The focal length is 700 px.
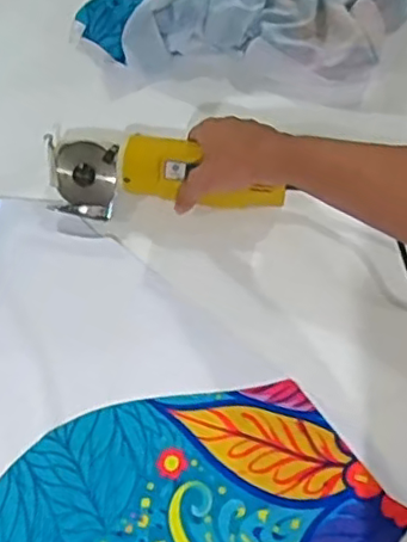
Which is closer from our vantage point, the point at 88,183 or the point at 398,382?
the point at 398,382

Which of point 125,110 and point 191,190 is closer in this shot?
point 191,190

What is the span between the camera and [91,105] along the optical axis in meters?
0.83

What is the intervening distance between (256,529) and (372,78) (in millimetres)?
486

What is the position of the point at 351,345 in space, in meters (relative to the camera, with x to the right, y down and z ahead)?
(0.136, 0.067, 0.640)

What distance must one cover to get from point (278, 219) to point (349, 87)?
186 millimetres

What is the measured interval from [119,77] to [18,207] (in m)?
0.20

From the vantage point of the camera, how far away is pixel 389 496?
59.6 cm

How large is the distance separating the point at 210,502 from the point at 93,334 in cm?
19.3

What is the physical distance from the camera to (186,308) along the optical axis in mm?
679

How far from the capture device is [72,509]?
1.986 ft

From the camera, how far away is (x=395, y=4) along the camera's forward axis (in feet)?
2.59

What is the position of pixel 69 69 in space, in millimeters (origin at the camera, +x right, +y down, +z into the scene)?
(-162, -247, 852)

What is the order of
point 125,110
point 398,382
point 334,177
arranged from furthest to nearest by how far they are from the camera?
1. point 125,110
2. point 398,382
3. point 334,177

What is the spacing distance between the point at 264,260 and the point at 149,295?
11.8 centimetres

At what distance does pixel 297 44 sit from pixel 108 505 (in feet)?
1.69

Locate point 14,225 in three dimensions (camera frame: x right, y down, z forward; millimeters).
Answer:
(-190, -48, 721)

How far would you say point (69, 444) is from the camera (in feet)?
2.07

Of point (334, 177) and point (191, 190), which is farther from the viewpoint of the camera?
point (191, 190)

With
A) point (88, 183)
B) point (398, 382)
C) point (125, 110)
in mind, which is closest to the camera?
point (398, 382)

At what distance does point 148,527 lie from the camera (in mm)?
596

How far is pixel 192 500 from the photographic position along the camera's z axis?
602 mm

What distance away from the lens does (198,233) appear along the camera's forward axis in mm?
714
